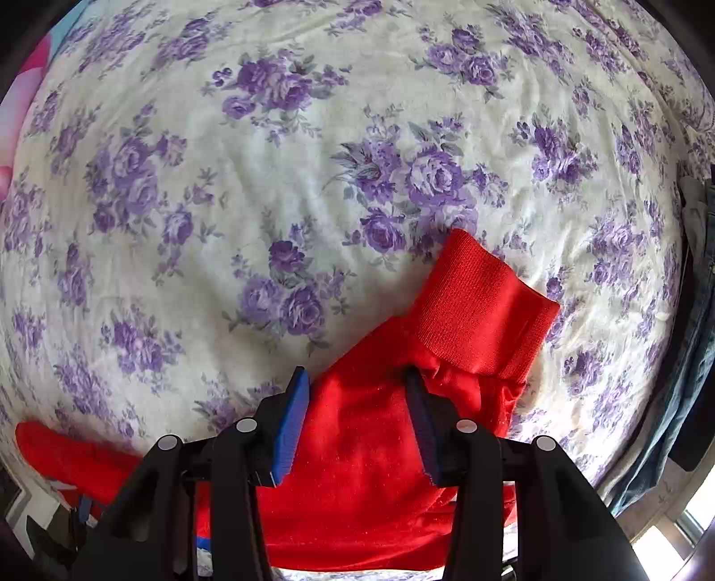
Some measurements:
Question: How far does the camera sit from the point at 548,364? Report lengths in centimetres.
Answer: Maybe 15.8 centimetres.

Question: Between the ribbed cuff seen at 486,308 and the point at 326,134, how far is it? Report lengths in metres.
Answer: Estimated: 0.110 metres.

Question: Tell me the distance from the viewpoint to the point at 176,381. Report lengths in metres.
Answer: It's roughly 0.132 metres from the lens.

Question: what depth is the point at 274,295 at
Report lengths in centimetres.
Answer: Around 12.5 centimetres.

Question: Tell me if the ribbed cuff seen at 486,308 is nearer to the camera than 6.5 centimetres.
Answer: No.

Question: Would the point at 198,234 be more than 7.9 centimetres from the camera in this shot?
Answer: Yes.

